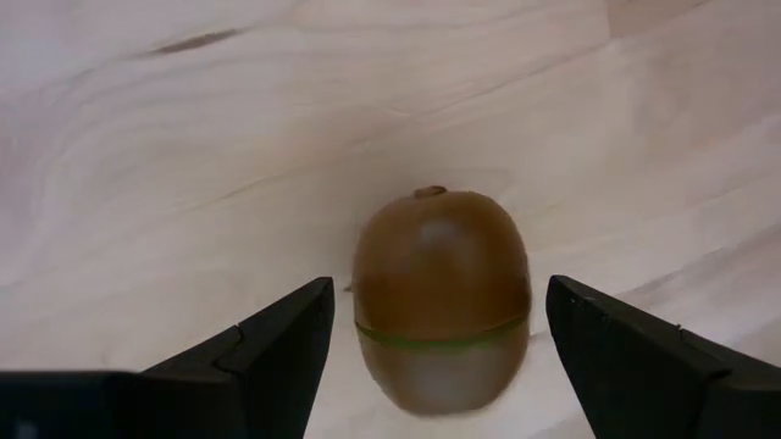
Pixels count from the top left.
In the gripper's own frame, what is the left/right and up/down move toward the brown toy kiwi, in inches?
Answer: right: 0.0 inches and up: 0.5 inches
